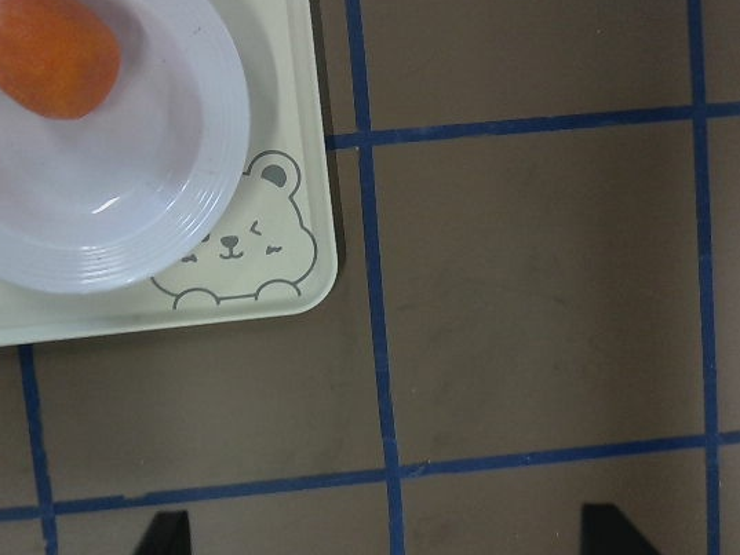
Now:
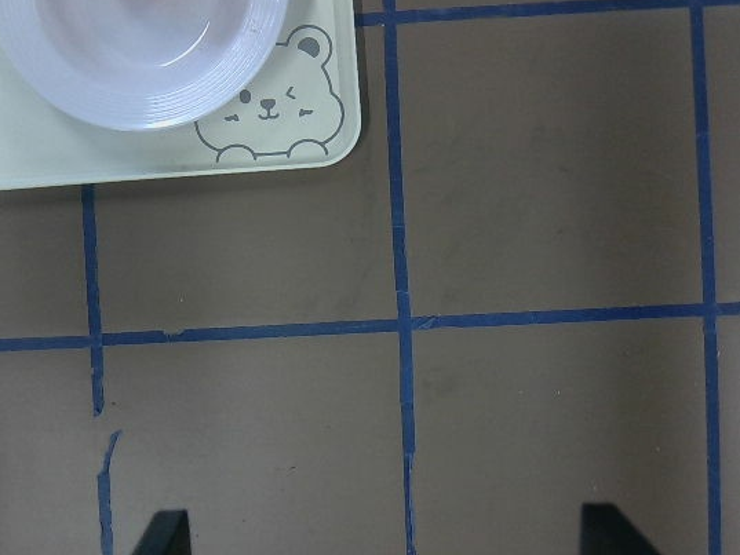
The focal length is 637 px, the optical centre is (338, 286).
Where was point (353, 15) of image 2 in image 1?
[323, 140]
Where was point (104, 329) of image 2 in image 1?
[55, 498]
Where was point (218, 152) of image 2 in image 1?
[175, 297]
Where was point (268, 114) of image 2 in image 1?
[230, 253]
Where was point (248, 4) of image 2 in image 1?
[201, 128]
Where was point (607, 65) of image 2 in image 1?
[604, 185]
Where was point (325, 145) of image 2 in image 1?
[298, 285]
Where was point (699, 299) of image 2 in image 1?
[701, 430]
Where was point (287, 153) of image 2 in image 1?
[254, 296]
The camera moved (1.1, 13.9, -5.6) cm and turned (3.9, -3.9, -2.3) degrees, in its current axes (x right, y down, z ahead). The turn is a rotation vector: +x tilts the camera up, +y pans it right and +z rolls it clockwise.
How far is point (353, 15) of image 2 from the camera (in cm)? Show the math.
In image 1: (323, 140)
Lens distortion: small
Without the rotation = (323, 140) rotated by (-3.9, 3.9, 2.3) degrees = (371, 185)
Parallax in y = 185 - 15 = 170 px
Pixels from centre = 185 - 286 = -101 px
Depth = (focal length * move down - pixels from centre * move ahead) / parallax = (637 * 13.9 - (-101) * (-5.6)) / 170 = (8854.3 - 565.6) / 170 = 8288.7 / 170 = 48.8 cm
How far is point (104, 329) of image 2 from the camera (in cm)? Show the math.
In image 1: (55, 498)
Lens distortion: small
Without the rotation = (55, 498) rotated by (-3.9, 3.9, 2.3) degrees = (90, 530)
Parallax in y = 530 - 329 = 201 px
Pixels from centre = 530 - 286 = 244 px
Depth = (focal length * move down - pixels from centre * move ahead) / parallax = (637 * 13.9 - 244 * (-5.6)) / 201 = (8854.3 - (-1366.4)) / 201 = 10220.7 / 201 = 50.8 cm
